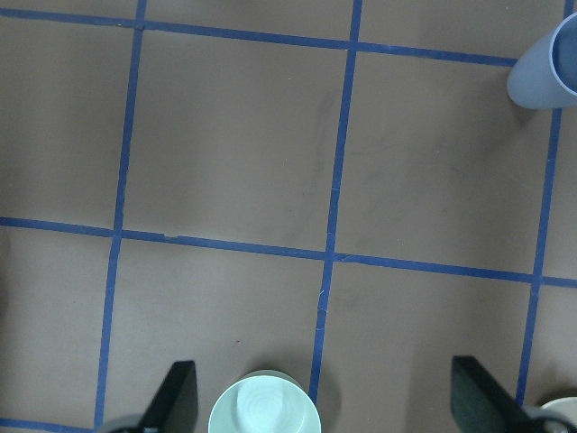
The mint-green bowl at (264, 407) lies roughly 36.2 cm from the fingertips.
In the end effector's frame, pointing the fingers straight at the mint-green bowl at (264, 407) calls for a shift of 4.4 cm to the left and 19.3 cm down.
